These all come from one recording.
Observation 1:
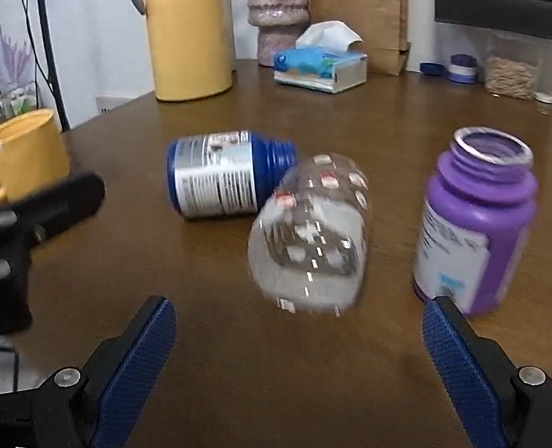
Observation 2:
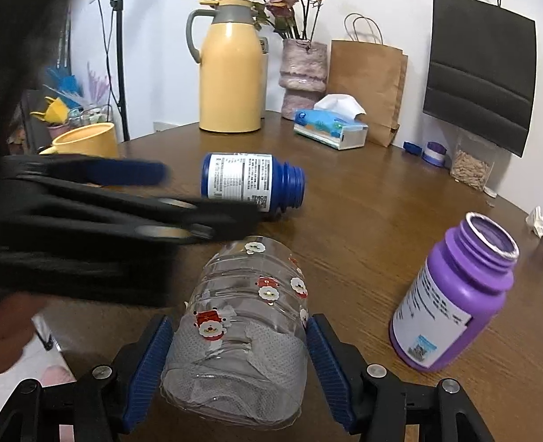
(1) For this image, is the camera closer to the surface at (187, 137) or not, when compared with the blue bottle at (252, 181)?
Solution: No.
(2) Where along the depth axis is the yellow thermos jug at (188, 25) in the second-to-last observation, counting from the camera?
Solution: 52.5 cm.
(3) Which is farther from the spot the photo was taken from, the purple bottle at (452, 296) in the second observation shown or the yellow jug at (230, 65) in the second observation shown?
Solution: The yellow jug.
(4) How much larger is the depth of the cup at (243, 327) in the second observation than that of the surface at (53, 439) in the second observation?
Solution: 5.4 cm.
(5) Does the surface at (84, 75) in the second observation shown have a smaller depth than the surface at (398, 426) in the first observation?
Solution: No.
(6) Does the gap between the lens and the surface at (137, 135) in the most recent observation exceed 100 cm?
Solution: Yes.
